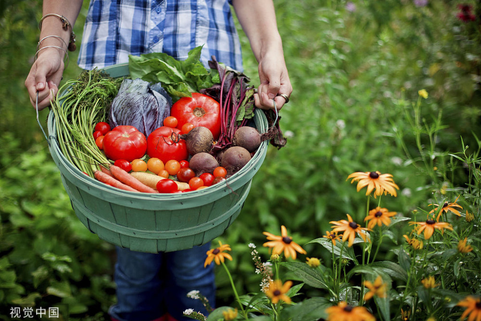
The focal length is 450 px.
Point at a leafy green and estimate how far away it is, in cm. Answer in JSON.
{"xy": [173, 71], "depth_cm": 97.0}
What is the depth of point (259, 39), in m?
1.000
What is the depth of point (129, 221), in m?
0.766
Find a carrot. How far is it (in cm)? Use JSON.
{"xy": [155, 180], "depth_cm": 85.7}
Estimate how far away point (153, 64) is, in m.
0.977
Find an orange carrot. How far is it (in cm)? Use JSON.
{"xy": [130, 180], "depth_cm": 82.9}
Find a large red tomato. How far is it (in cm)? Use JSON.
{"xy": [198, 112], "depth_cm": 96.1}
